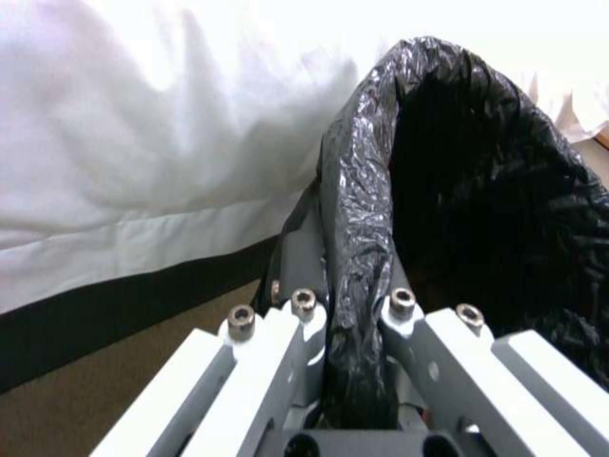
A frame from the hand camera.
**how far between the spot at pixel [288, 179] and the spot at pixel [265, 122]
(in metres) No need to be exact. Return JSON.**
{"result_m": 0.06}

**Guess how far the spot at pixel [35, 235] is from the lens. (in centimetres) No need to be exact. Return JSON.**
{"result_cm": 13}

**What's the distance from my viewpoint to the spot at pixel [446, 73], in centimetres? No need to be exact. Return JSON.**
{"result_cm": 15}

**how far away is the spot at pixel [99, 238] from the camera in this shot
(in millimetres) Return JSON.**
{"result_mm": 153}

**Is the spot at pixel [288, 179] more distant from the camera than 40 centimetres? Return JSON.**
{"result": false}

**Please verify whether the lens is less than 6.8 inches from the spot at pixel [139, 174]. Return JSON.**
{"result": true}

